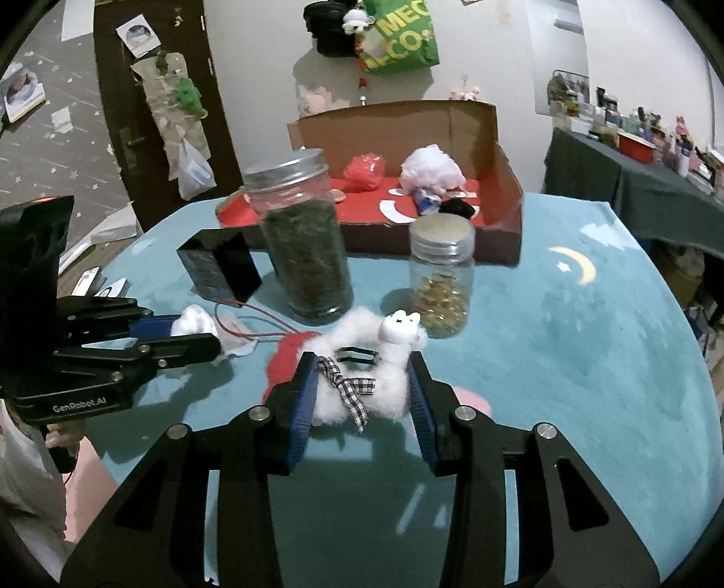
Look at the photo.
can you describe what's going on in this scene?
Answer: a gripper is reaching toward a fluffy white item with a checkered bow on a blue-covered table, with another gripper off to the left. behind it are two jars, a black box and an open cardboard box with a red inside. the room around it looks busy, with bags hanging on the wall and a cluttered dark-covered table on the right.
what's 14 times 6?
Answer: it's 84
please estimate depth for the point @ column 376, row 367
Answer: about 110 mm
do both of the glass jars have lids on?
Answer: yes, both jars are closed with silvery lids.
Range to the point at column 337, row 92?
Answer: about 1115 mm
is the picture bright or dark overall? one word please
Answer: bright
